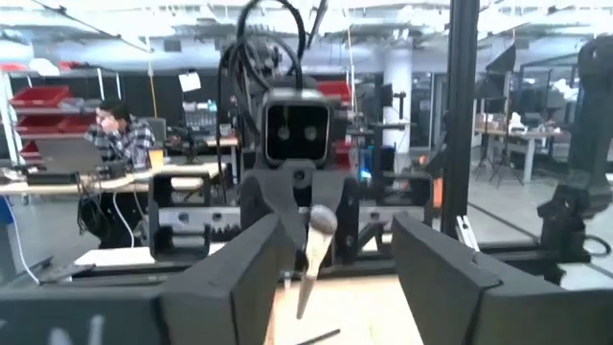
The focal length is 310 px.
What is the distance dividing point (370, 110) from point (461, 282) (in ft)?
12.86

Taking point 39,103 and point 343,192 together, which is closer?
point 343,192

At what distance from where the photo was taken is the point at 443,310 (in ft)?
0.24

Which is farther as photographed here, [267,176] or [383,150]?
[383,150]

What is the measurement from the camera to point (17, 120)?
3561mm

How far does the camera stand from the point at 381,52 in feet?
14.23

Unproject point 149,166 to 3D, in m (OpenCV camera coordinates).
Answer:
(-1.053, -0.060, 2.045)

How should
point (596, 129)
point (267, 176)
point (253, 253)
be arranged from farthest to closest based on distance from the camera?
point (596, 129), point (267, 176), point (253, 253)

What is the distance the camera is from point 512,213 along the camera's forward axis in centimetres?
320.1

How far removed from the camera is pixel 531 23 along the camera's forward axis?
416.6 centimetres

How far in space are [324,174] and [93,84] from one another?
182.85 inches

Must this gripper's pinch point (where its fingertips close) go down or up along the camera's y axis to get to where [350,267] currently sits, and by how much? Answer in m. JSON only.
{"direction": "down", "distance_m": 0.150}

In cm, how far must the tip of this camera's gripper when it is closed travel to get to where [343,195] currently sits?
7.9

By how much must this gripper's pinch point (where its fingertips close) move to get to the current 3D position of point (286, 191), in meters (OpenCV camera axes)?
(-0.023, -0.010, 0.067)

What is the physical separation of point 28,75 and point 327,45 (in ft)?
12.71

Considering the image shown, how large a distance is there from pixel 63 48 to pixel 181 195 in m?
5.42

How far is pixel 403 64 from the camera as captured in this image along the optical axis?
4333mm

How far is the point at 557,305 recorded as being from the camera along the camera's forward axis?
44 millimetres

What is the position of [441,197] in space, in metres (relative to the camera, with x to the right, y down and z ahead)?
(0.243, 0.042, 0.571)

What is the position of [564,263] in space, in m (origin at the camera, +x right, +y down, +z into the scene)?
(0.498, 0.171, 0.598)

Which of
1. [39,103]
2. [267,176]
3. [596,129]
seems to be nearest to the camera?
[267,176]

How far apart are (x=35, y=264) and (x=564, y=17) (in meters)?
6.42

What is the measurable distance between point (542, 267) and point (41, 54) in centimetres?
568.6

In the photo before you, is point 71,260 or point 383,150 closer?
point 71,260

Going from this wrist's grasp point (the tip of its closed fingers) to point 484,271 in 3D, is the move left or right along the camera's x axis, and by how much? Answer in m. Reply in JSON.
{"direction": "right", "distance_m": 0.027}

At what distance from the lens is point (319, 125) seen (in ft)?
0.70

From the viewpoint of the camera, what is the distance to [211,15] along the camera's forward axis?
13.930 feet
